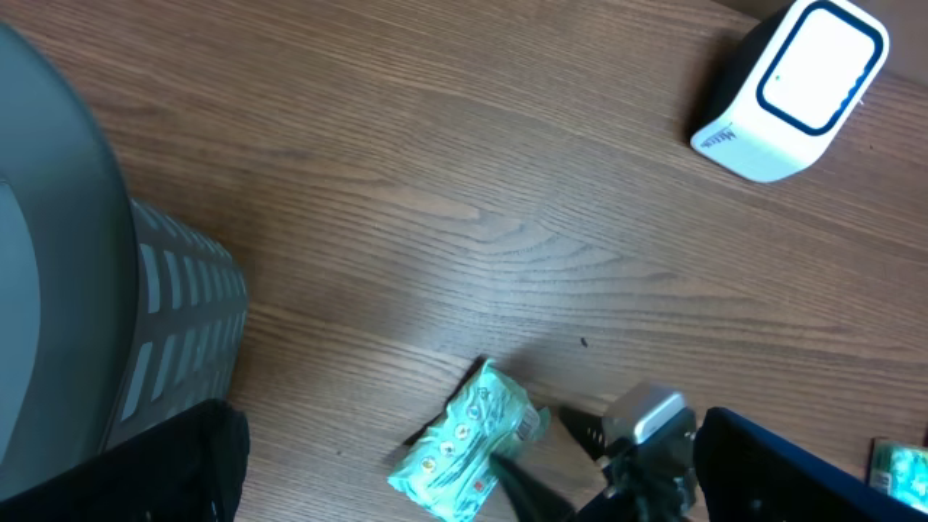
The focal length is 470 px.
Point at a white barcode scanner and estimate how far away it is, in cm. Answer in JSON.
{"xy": [804, 65], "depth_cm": 35.8}
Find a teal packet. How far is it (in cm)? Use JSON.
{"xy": [490, 421], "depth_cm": 37.0}
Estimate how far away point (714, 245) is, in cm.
43.0
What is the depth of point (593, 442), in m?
0.345
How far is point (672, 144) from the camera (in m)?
0.426
